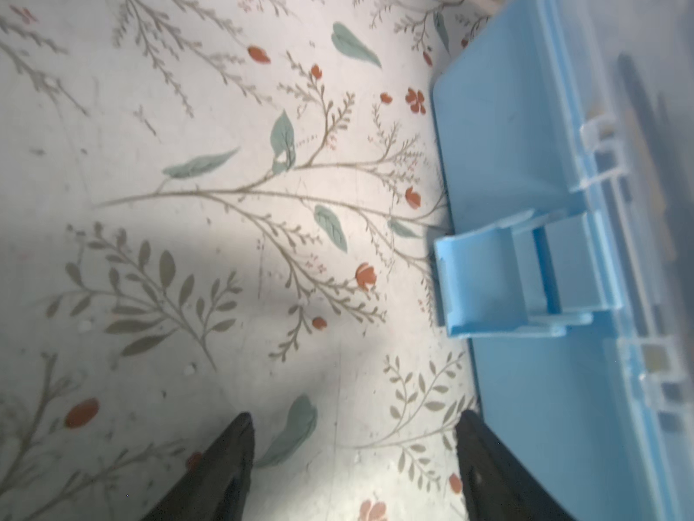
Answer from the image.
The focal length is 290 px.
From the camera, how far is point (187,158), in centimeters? Somewhere near 11.1 cm.
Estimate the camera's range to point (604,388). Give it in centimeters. That's 9.9 cm.
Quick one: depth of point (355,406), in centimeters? 12.3 cm, roughly.
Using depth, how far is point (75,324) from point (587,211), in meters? About 0.169 m, straight-line.
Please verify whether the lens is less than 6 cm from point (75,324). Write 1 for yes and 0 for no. 0
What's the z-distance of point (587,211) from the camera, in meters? 0.101 m or so.
